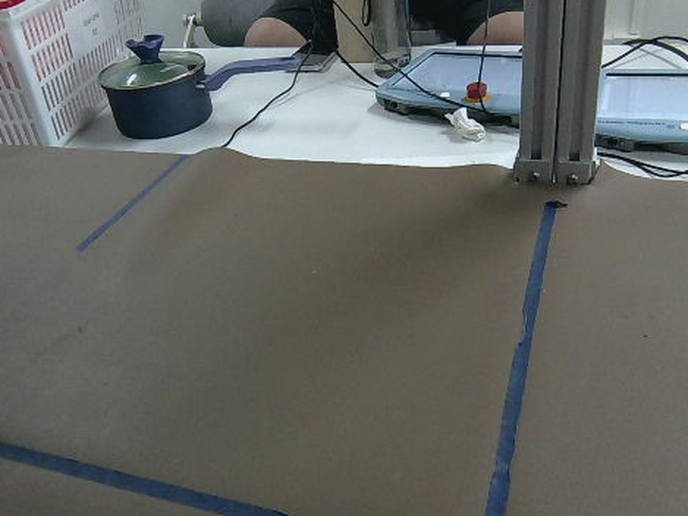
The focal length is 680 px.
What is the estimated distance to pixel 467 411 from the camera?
1.337 feet

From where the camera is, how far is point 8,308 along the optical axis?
0.556 m

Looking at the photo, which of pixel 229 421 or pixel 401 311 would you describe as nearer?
pixel 229 421

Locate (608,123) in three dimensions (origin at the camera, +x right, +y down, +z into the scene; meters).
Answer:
(0.339, -0.172, 0.866)

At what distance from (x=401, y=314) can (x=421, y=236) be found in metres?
0.104

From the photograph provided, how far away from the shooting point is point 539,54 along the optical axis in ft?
1.780

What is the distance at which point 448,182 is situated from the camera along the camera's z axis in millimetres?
642

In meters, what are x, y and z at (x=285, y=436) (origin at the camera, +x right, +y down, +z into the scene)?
(-0.035, 0.107, 0.408)

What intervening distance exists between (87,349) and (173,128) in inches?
25.17

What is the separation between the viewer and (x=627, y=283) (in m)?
0.488

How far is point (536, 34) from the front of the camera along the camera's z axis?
21.06 inches

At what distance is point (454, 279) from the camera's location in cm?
51.6

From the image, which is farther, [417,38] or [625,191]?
[417,38]

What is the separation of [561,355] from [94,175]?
542 mm

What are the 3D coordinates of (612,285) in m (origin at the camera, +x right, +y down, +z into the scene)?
(0.194, 0.020, 0.489)

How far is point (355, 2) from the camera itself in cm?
117.9

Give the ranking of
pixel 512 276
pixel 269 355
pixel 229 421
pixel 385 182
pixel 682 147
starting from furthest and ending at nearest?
pixel 682 147
pixel 385 182
pixel 512 276
pixel 269 355
pixel 229 421

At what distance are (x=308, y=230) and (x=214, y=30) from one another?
2.026 meters

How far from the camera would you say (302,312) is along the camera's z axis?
50.4 cm

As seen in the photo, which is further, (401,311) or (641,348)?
(401,311)

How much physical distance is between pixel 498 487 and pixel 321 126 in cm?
76.3

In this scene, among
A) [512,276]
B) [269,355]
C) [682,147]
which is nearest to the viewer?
[269,355]

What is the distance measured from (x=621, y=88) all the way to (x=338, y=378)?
0.720 metres
